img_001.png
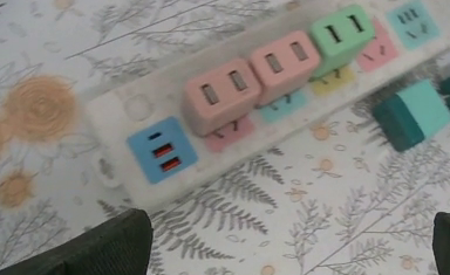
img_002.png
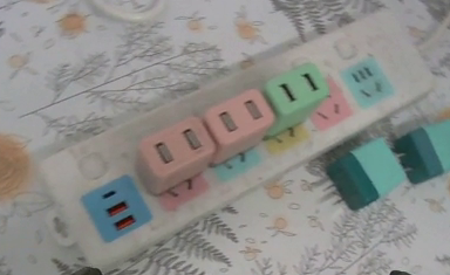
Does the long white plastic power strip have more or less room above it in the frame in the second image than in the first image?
More.
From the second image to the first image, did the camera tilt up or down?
Down.
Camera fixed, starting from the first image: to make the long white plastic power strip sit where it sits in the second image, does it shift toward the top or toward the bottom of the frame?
Toward the bottom.
